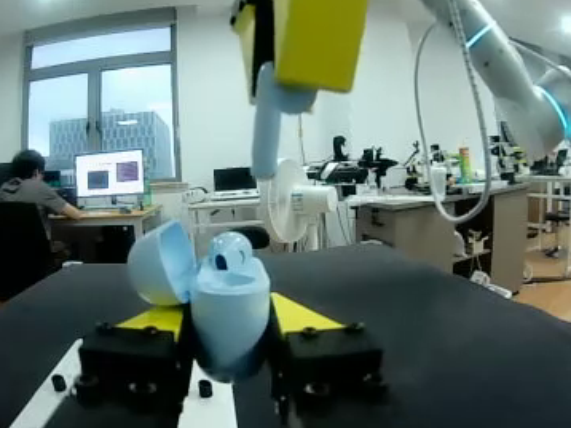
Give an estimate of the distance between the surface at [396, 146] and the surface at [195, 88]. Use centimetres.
186.9 cm

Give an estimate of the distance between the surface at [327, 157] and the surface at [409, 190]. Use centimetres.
109.8 cm

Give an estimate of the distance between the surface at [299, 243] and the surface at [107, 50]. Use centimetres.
266.3 cm

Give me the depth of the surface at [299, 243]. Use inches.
48.8 in

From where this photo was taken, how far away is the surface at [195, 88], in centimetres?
266.7 cm

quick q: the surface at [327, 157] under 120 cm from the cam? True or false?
False

